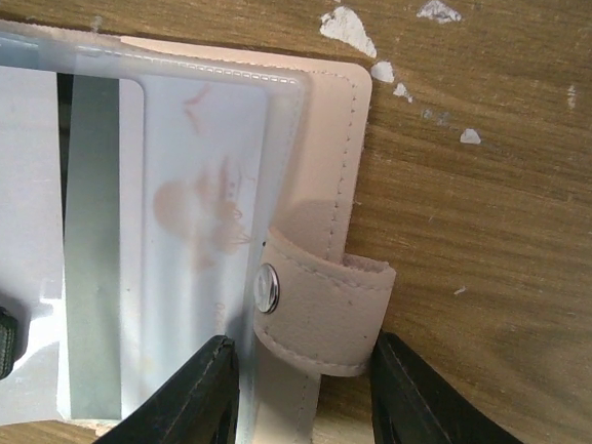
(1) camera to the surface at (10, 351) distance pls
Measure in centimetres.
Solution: 10.1 centimetres
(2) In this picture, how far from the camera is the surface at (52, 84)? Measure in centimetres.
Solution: 9.5 centimetres
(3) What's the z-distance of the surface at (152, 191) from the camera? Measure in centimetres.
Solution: 9.5 centimetres
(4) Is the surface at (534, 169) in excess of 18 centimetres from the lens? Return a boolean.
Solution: False
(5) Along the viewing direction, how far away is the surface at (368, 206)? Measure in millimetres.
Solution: 91 millimetres
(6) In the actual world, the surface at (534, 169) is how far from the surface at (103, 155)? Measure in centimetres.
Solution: 9.7 centimetres
